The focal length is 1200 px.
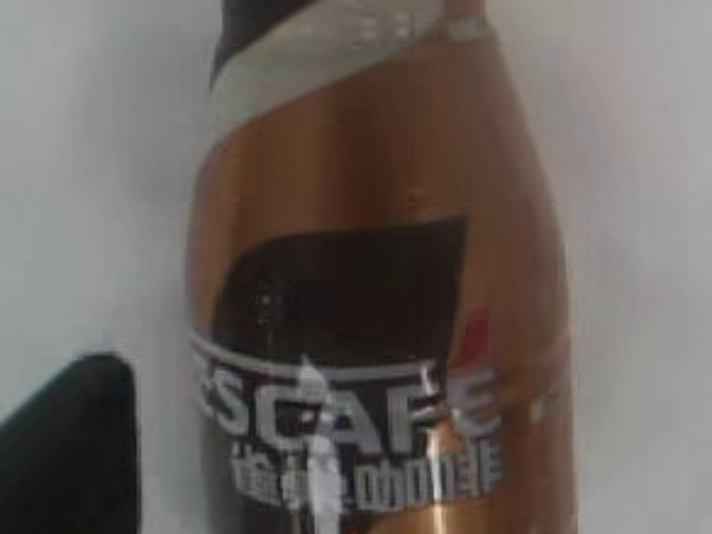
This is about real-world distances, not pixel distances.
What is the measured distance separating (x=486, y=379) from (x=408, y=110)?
0.037m

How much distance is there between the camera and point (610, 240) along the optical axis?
0.217m

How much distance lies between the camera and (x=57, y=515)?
10.0 centimetres

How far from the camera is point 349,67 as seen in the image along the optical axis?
0.154 metres

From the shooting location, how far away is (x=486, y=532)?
0.168m

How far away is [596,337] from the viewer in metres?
0.223

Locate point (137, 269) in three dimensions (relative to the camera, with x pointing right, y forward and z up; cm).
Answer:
(-3.7, 21.0, 0.0)

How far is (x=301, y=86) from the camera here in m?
0.155

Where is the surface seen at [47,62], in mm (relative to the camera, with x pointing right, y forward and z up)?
(-50, 196, 33)

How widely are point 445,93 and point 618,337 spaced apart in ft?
0.280

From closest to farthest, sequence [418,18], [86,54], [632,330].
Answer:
[418,18], [86,54], [632,330]

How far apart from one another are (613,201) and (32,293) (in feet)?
0.336

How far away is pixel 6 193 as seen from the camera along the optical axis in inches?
8.00

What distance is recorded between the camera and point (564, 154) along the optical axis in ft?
0.689

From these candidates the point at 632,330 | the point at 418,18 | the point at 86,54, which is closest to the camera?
the point at 418,18

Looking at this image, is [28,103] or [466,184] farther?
[28,103]

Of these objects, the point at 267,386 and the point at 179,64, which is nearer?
the point at 267,386

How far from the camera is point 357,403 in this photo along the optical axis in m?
0.159

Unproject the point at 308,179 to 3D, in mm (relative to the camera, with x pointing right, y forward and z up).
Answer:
(-6, 156, 11)

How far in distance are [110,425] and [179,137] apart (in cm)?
9.7

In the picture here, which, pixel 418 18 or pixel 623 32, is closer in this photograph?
pixel 418 18

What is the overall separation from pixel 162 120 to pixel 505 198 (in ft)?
0.222
